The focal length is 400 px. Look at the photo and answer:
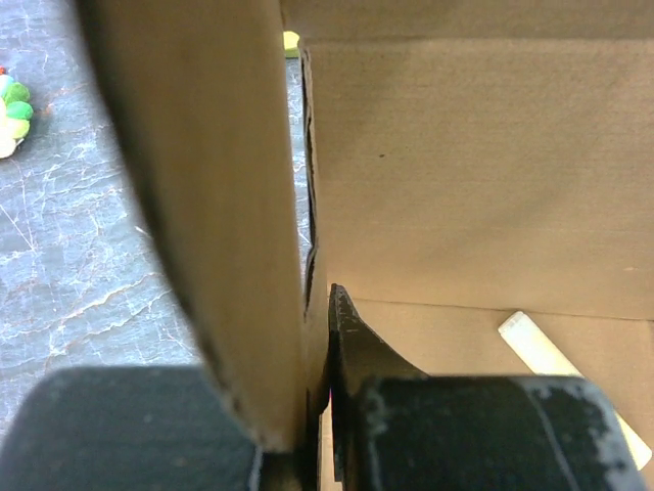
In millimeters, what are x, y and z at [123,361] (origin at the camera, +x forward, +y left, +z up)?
(273, 144, -79)

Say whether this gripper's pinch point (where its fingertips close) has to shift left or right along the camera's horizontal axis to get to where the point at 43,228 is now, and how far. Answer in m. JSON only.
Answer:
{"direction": "left", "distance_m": 0.217}

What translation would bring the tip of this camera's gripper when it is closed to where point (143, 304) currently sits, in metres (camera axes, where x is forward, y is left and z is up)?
(0.135, 0.133, -0.023)

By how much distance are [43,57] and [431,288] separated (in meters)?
0.378

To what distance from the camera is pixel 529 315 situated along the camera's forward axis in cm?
29.1

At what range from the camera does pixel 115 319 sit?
0.281 m

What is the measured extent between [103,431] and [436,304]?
0.273 metres

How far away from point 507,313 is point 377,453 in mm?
288

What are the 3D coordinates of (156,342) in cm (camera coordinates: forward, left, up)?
(27.7, 12.2, -6.6)

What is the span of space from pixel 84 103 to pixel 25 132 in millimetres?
51

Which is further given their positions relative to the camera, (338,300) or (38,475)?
(338,300)

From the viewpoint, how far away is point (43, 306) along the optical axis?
282 mm

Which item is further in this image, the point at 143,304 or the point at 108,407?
the point at 143,304

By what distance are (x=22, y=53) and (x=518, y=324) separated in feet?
1.511

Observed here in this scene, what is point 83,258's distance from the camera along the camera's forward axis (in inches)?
11.55

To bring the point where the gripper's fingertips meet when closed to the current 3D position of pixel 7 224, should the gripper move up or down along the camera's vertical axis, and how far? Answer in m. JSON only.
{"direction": "up", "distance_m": 0.035}

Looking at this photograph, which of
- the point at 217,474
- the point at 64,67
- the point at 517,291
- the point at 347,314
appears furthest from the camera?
the point at 64,67

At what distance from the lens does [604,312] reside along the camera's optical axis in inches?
11.11

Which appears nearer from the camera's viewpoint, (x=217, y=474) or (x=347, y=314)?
(x=217, y=474)

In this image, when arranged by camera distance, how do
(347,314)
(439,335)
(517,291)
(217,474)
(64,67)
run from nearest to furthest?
1. (217,474)
2. (347,314)
3. (517,291)
4. (439,335)
5. (64,67)

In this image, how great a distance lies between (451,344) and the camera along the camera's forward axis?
0.280 meters

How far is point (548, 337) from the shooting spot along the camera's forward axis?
11.26 inches

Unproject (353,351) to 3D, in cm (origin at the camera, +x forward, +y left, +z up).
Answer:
(8.6, -0.4, -2.3)

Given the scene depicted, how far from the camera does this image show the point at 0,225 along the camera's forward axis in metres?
0.299

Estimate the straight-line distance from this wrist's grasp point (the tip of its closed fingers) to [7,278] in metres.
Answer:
0.272

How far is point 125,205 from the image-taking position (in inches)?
12.06
